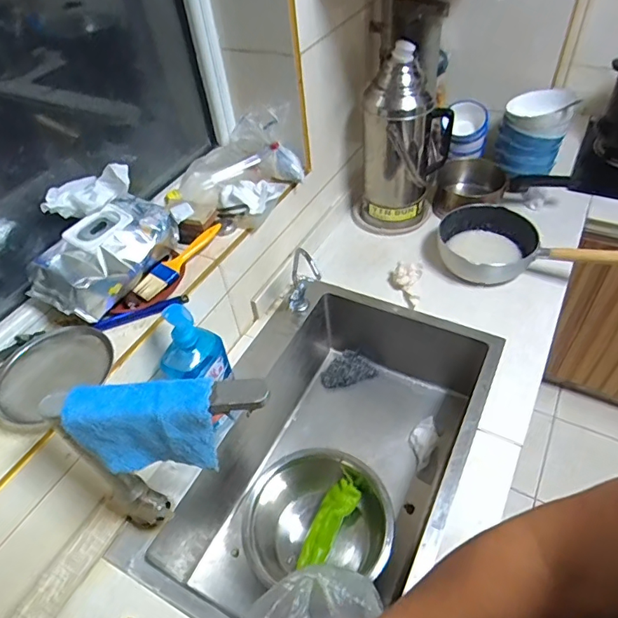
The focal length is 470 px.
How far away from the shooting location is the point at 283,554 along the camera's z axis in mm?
862

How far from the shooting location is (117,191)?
77.5cm

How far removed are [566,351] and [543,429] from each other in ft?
1.008

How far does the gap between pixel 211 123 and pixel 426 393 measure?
0.779 metres

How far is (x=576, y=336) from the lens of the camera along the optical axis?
1505mm

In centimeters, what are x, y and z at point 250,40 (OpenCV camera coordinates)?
(-11.2, -51.9, 91.1)

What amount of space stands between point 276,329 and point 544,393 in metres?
1.265

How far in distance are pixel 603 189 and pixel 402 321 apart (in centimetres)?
79.3

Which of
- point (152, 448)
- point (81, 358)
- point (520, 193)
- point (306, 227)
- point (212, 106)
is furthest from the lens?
point (520, 193)

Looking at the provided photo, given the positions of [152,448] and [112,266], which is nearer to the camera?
[152,448]

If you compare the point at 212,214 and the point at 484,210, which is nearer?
the point at 212,214

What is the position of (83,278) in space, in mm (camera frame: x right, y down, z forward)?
(-328, -45, 687)

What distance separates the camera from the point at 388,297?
3.404 feet

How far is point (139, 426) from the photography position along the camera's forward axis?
501 millimetres

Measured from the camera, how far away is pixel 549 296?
1.026 metres

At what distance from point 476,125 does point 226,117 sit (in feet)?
2.400

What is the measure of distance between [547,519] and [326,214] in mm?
952

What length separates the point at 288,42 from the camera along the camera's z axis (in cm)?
86.9

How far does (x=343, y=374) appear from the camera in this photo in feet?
3.675

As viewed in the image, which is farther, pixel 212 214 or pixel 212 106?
pixel 212 106

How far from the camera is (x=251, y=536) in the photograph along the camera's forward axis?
30.90 inches

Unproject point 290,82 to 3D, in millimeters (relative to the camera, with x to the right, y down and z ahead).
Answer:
(-35, -440, 916)

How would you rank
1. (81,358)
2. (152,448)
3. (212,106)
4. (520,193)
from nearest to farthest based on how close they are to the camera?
(152,448), (81,358), (212,106), (520,193)
